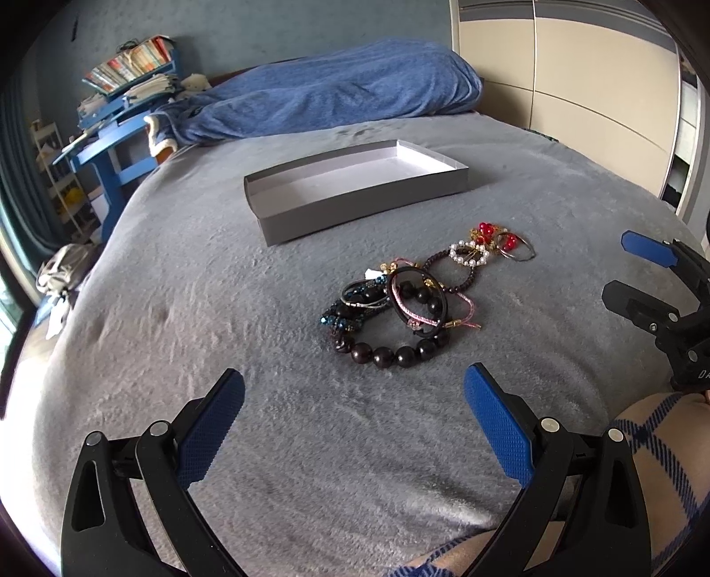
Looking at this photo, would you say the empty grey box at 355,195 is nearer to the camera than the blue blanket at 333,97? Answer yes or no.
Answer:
Yes.
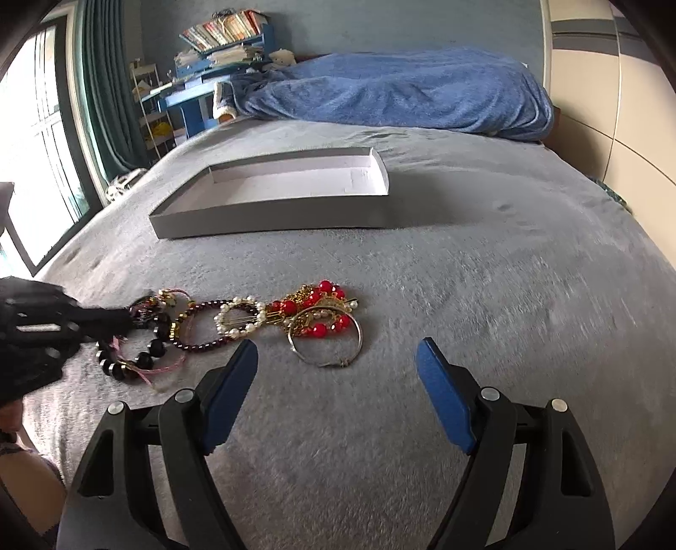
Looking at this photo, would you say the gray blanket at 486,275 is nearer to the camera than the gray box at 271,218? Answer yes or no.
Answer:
Yes.
